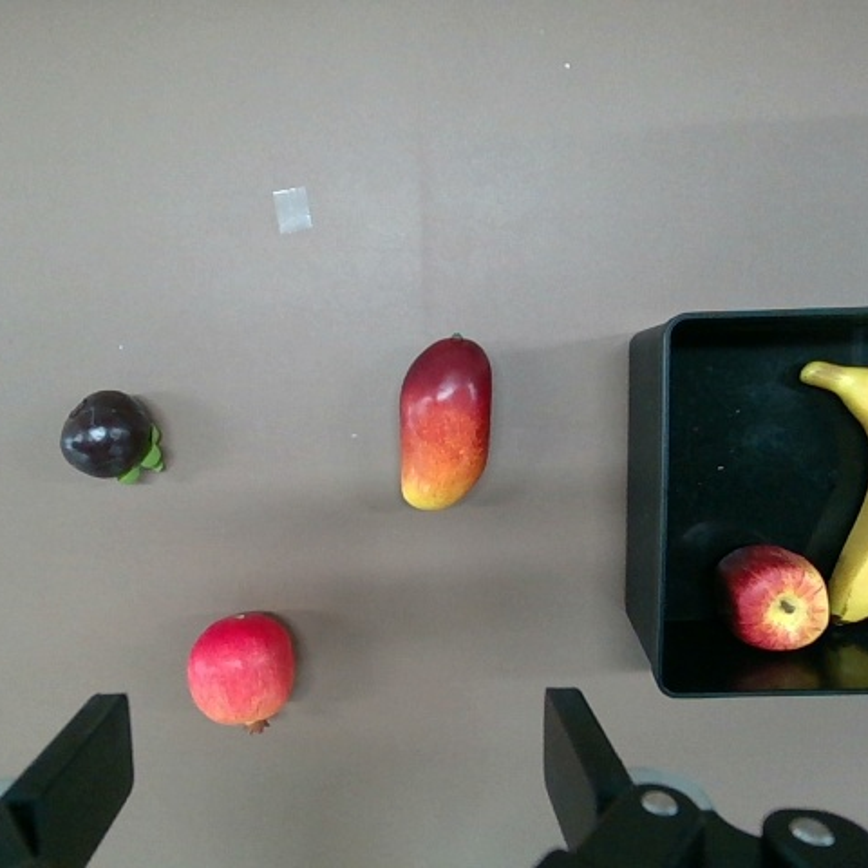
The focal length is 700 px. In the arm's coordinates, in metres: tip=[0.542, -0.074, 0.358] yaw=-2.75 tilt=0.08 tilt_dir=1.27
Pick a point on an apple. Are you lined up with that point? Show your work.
Apple: at (774, 606)
Spot straight below the gripper: (397, 452)
Gap right in the picture ≈ 0.255 m
Gap up in the picture ≈ -0.098 m
Picture right, in the arm's axes = (cos(yaw), sin(yaw)) = (cos(-2.75), sin(-2.75)) = (-0.924, -0.382)
Picture up, in the arm's axes = (-sin(yaw), cos(yaw)) = (0.382, -0.924)
Move = gap right × picture right + gap up × picture up = 0.255 × (-0.924, -0.382) + (-0.098) × (0.382, -0.924) = (-0.273, -0.007) m
Goal = tip + move = (0.542, -0.074) + (-0.273, -0.007) = (0.269, -0.081) m
Length of the move = √((-0.273)² + (-0.007)²) = 0.273 m
Lined up (within 0.02 m)? 0.273 ≥ 0.02, so no
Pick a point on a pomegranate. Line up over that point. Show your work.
Pomegranate: at (241, 664)
Spot straight below the gripper: (397, 452)
Gap right in the picture ≈ -0.108 m
Gap up in the picture ≈ -0.138 m
Picture right, in the arm's axes = (cos(yaw), sin(yaw)) = (cos(-2.75), sin(-2.75)) = (-0.924, -0.382)
Picture up, in the arm's axes = (-sin(yaw), cos(yaw)) = (0.382, -0.924)
Move = gap right × picture right + gap up × picture up = -0.108 × (-0.924, -0.382) + (-0.138) × (0.382, -0.924) = (0.047, 0.169) m
Goal = tip + move = (0.542, -0.074) + (0.047, 0.169) = (0.589, 0.095) m
Length of the move = √(0.047² + 0.169²) = 0.175 m
Lined up before moving (within 0.02 m)? 0.175 ≥ 0.02, so no
